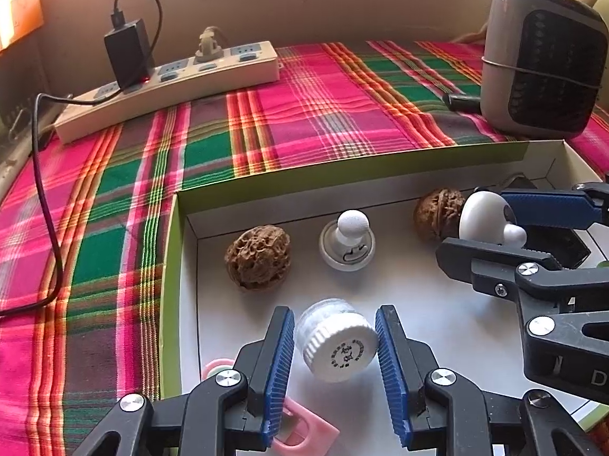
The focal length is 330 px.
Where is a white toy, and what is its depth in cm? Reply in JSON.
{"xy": [346, 241], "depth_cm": 13.8}
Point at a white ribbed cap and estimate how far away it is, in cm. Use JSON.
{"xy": [340, 347], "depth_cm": 10.3}
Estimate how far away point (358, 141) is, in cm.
22.0
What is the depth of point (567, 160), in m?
0.173
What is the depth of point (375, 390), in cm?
11.6
